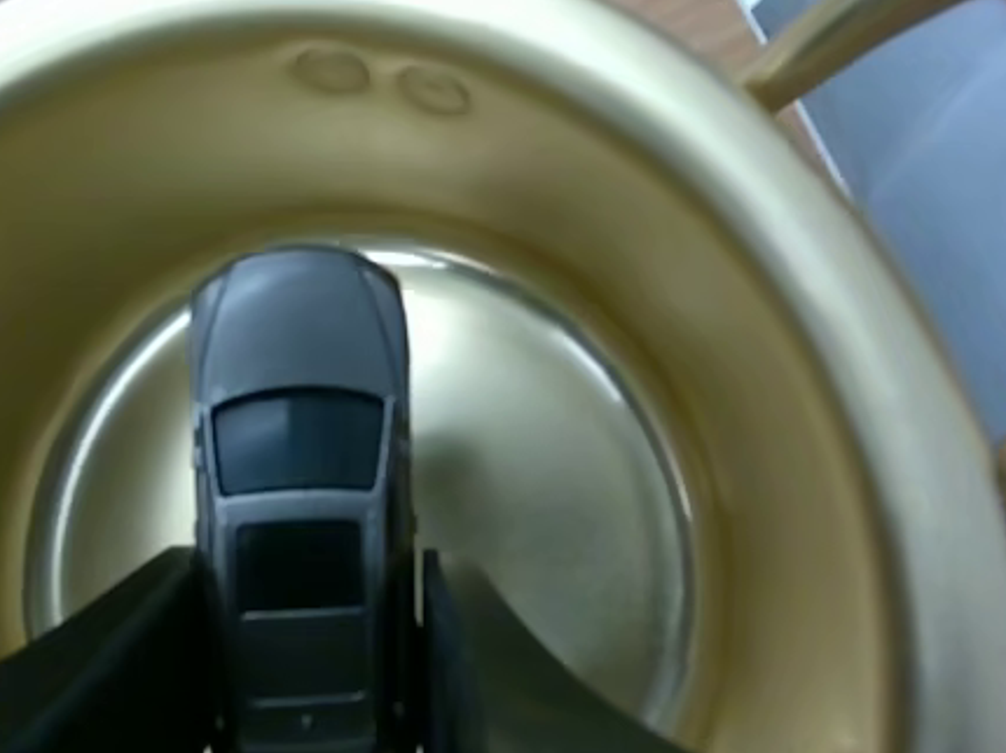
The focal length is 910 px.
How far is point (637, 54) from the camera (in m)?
0.098
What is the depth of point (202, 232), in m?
0.156
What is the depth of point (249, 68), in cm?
11.6
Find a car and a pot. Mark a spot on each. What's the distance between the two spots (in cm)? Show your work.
Car: at (298, 326), depth ~ 10.8 cm
Pot: at (698, 438), depth ~ 14.6 cm
Gap in the image plane ~ 6.2 cm
Depth gap = 14.6 - 10.8 = 3.8 cm
Straight-line distance = sqrt(gap in the image plane**2 + depth gap**2) = sqrt(6.2**2 + 3.8**2) = 7.3 cm
